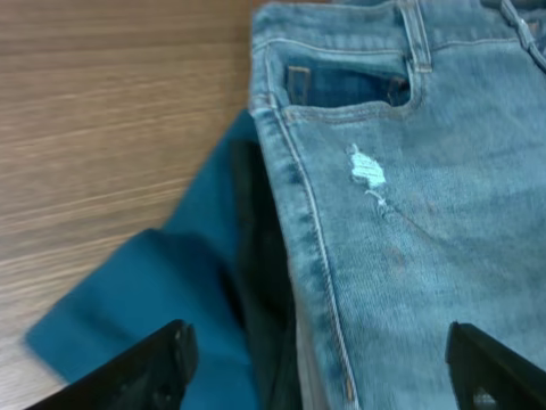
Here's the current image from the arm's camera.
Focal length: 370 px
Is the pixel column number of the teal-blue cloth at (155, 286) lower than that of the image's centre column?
yes
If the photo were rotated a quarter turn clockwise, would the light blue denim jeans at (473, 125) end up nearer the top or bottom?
bottom
